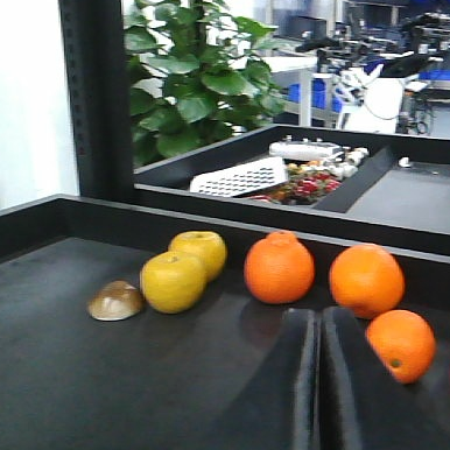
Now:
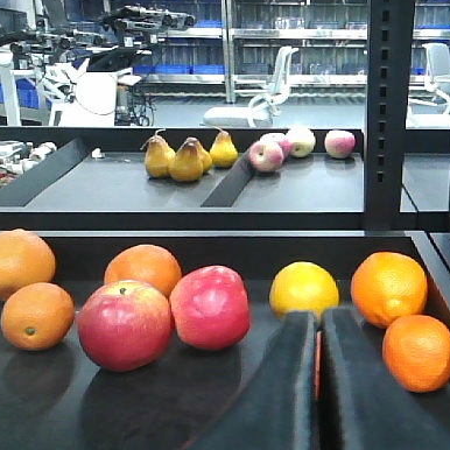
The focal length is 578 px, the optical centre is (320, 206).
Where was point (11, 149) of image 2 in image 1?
[331, 152]
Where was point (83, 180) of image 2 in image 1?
[395, 189]
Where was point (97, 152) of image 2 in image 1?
[405, 161]
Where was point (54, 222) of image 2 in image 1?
[391, 237]
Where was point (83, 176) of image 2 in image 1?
[394, 185]
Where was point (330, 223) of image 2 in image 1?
out of view
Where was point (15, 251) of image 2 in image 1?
[371, 268]
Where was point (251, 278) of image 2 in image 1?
out of view
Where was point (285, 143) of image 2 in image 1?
out of view
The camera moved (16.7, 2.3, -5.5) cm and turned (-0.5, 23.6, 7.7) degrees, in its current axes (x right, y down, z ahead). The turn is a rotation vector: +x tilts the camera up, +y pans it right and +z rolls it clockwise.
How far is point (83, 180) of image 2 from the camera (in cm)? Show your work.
In image 1: (395, 189)
Lens distortion: small
With the camera's turn undone = (395, 189) rotated by (0.5, -23.6, -7.7) degrees = (149, 190)
Disparity in x = 149 - 83 = 66 px
Pixels from centre = 149 - 320 = -171 px
Depth = (focal length * move right - pixels from centre * move ahead) / disparity = (578 * 16.7 - (-171) * (-5.5)) / 66 = (9652.6 - 940.5) / 66 = 8712.1 / 66 = 132.0 cm
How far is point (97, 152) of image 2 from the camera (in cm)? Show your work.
In image 1: (405, 161)
Lens distortion: small
With the camera's turn undone = (405, 161) rotated by (0.5, -23.6, -7.7) degrees = (156, 160)
Disparity in x = 156 - 97 = 59 px
Pixels from centre = 156 - 320 = -164 px
Depth = (focal length * move right - pixels from centre * move ahead) / disparity = (578 * 16.7 - (-164) * (-5.5)) / 59 = (9652.6 - 902) / 59 = 8750.6 / 59 = 148.3 cm
